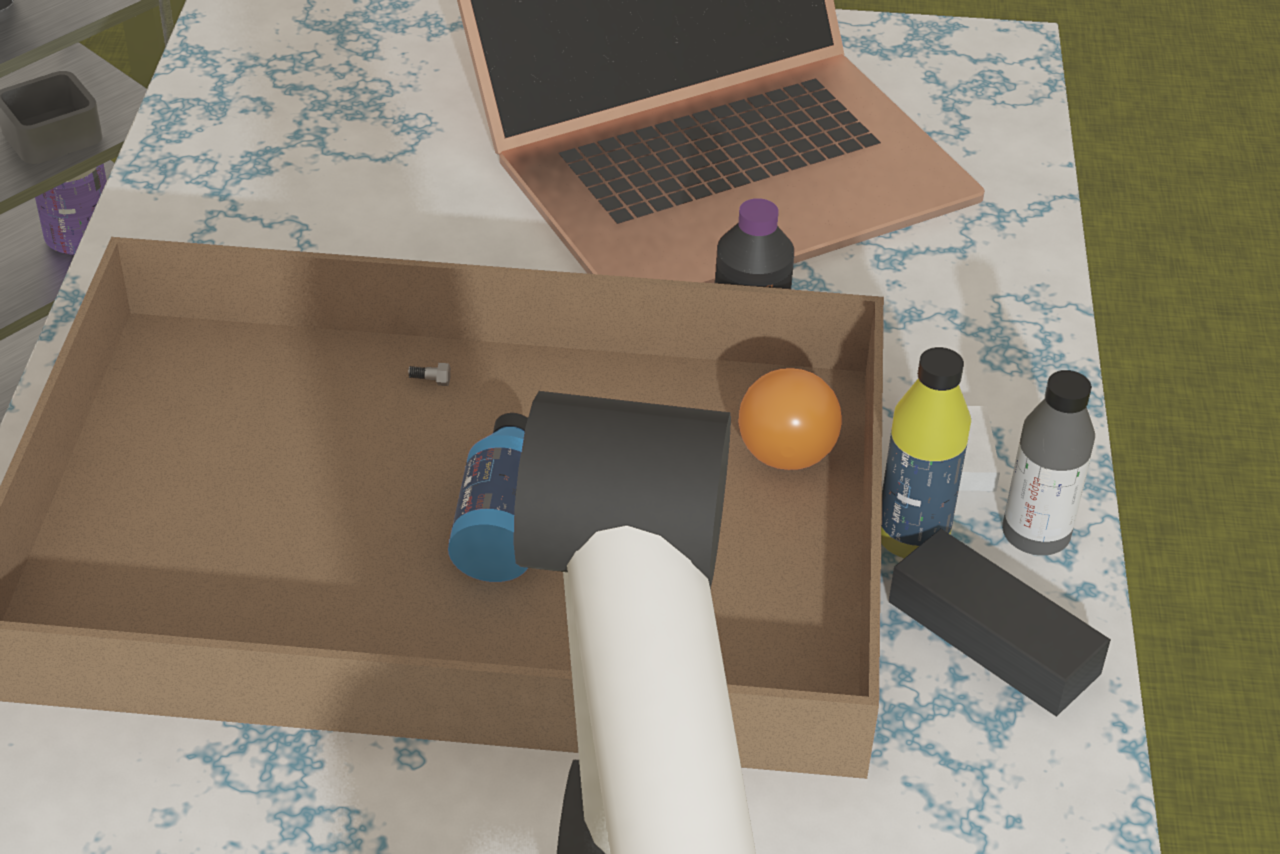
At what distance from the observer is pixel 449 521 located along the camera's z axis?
150.7 cm

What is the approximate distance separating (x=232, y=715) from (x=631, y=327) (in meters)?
0.454

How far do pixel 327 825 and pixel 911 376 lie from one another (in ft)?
1.960

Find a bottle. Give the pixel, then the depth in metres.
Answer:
(925, 454), 1.423 metres

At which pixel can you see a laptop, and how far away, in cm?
(697, 128), 185.0 cm

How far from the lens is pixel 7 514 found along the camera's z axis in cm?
142.2

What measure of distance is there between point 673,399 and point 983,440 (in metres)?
0.238

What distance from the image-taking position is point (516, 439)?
1488 millimetres

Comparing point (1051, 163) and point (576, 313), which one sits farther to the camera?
point (1051, 163)

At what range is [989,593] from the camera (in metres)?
1.421

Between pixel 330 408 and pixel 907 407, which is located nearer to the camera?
pixel 907 407

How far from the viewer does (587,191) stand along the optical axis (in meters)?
1.781

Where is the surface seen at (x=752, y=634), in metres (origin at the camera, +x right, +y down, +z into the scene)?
(0.078, 0.143, 1.436)

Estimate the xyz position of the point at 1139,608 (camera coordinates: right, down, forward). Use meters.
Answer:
(0.572, 0.208, 2.385)

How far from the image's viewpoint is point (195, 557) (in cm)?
147.5

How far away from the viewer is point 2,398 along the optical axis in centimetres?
256.9

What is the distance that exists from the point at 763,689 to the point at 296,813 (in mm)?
307

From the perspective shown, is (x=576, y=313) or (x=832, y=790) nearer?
(x=832, y=790)

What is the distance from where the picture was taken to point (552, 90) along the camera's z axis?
183.1 centimetres
